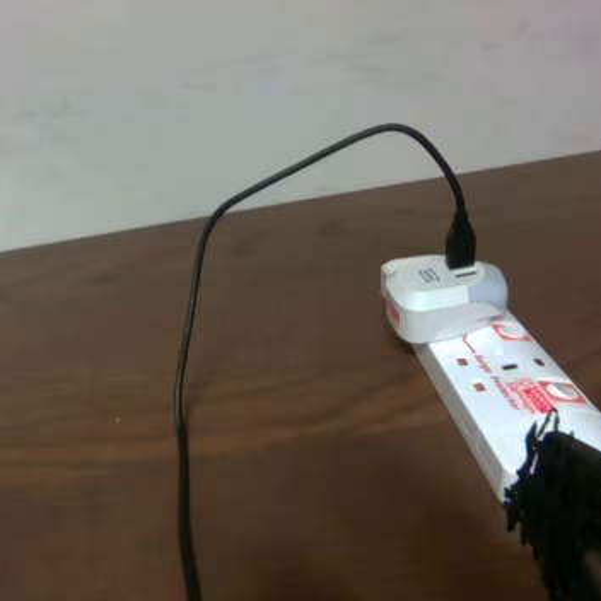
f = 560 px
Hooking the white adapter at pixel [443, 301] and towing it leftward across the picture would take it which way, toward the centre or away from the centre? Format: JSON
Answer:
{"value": "toward the centre"}
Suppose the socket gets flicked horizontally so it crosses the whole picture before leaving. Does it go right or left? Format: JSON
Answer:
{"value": "left"}
